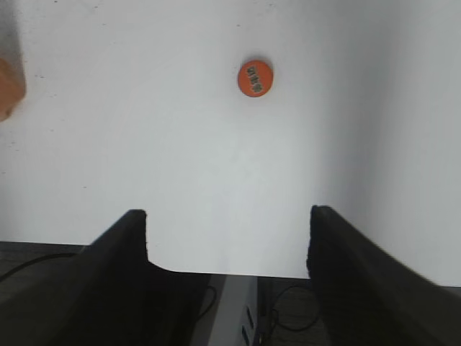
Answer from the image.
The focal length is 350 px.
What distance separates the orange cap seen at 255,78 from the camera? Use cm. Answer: Around 27.4 cm.
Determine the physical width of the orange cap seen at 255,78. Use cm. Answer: Around 2.7 cm, I'd say.
